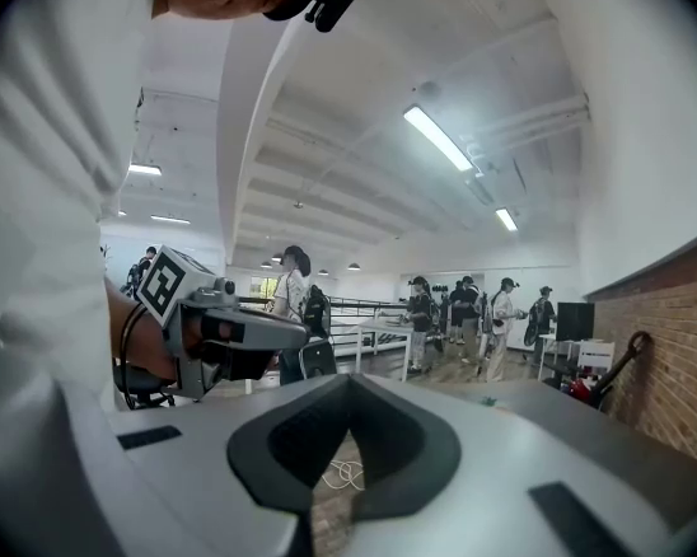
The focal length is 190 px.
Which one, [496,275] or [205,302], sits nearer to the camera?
[205,302]

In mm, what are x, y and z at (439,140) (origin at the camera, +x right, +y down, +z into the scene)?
(1040, -1593, 1801)

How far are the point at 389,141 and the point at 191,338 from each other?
3449mm

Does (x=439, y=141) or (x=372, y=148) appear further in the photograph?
(x=372, y=148)

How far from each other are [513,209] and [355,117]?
135.95 inches

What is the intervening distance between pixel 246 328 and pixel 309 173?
432.1 centimetres

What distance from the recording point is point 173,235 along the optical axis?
508.7 cm

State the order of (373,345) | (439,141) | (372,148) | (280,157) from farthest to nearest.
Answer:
(373,345)
(280,157)
(372,148)
(439,141)

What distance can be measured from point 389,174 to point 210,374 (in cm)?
416.6

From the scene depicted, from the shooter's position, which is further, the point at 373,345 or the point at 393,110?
the point at 373,345

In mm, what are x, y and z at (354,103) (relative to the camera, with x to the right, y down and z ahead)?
(69, -2275, 1980)

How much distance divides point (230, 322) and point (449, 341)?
16.504 feet

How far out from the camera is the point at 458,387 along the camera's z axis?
0.823 m

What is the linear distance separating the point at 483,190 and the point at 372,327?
280.3 centimetres

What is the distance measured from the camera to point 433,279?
5790 mm

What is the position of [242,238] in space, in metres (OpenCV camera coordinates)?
(-3.697, -1.405, 6.108)

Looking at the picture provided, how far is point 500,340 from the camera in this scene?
2.449 metres

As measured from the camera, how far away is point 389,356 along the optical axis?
3897mm

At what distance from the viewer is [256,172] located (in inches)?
154.52

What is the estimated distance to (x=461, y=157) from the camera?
1.975 metres

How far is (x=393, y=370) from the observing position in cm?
308.5

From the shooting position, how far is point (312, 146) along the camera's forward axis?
3.114 m

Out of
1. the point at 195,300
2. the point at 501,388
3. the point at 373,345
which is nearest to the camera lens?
the point at 195,300
